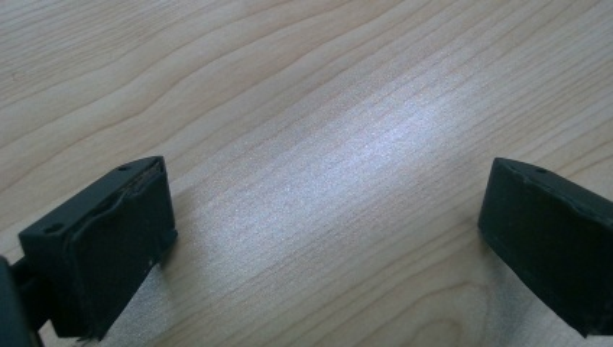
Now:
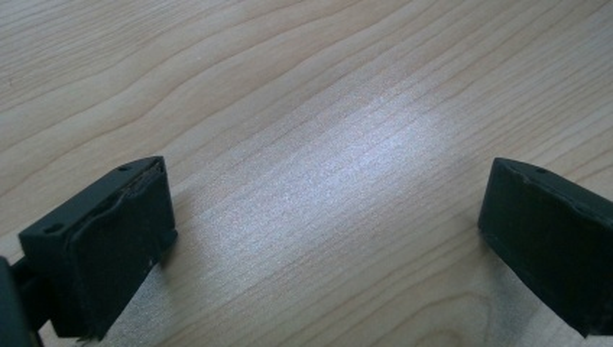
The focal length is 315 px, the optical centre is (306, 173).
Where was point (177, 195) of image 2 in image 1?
[178, 188]
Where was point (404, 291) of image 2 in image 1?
[404, 280]
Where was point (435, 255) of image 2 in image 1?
[435, 245]
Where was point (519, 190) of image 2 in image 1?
on the gripper
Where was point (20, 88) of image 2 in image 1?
[24, 83]
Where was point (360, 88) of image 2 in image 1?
[360, 82]
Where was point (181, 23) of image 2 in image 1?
[182, 19]
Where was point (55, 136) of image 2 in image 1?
[58, 130]
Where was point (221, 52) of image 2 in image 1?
[223, 47]
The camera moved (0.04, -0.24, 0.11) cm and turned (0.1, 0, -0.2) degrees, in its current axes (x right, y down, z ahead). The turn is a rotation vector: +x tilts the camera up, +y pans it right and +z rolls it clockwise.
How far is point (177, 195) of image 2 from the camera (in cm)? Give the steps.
Match in image 1: (178, 188)
Lens distortion: small
Without the rotation = (178, 188) rotated by (-0.1, 0, 0.2) degrees = (178, 188)
Disparity in y = 188 - 195 = -7 px, too small to triangulate
Estimated depth ≈ 10.1 cm
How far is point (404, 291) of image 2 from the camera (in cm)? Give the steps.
Match in image 1: (404, 280)
Lens distortion: small
Without the rotation = (404, 280) rotated by (-0.1, 0, 0.2) degrees = (404, 281)
Disparity in y = 281 - 291 = -10 px
Pixels from centre = 281 - 173 = 108 px
Depth = (focal length * move down - pixels from centre * move ahead) / disparity = (315 * (-0.24) - 108 * 0.11) / (-10) = (-75.6 - 11.88) / (-10) = -87.48 / (-10) = 8.7 cm
